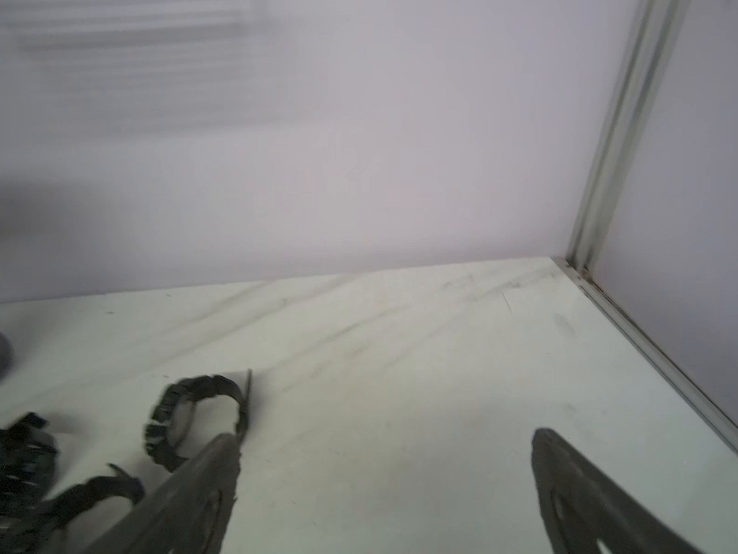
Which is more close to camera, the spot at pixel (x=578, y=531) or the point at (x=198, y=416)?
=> The spot at pixel (x=578, y=531).
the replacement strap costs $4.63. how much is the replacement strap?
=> it costs $4.63.
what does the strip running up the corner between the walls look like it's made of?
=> it looks like metal, maybe aluminum.
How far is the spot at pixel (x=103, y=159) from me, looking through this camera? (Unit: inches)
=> Around 16 inches.
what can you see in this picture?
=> a pale surface with some dark curved items on the left, light walls behind it, and two dark gripper fingers at the bottom.
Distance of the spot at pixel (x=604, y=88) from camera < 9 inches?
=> Nope.
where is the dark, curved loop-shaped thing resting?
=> on the white surface
